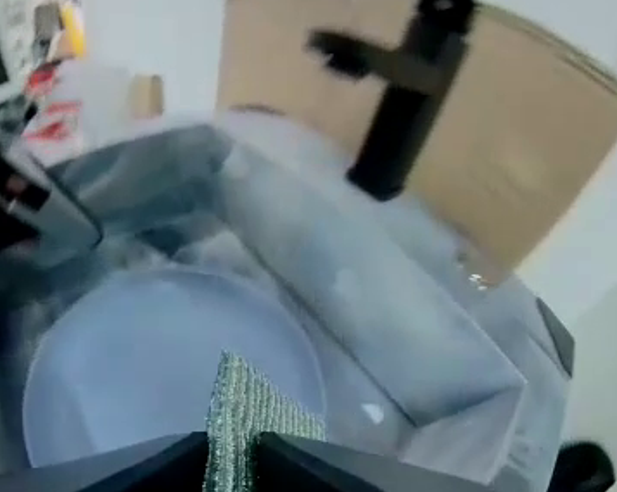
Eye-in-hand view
I want to know how far point [346, 251] is from the camera. [inches] Return JSON.
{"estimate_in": 9.3}
If I drew a straight line from the scrubber at pixel [249, 408] to the plate at pixel [132, 363], how long would it be in inches? Return JSON.
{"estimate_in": 6.4}
Camera distance of the scrubber at pixel [249, 408] in inches? Return JSON.
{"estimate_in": 3.9}
Verify: point [144, 252] has smaller depth from the camera than the plate at pixel [132, 363]. Return JSON.
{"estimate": false}
the depth at point [249, 353] in inches? Return JSON.
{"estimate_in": 9.0}
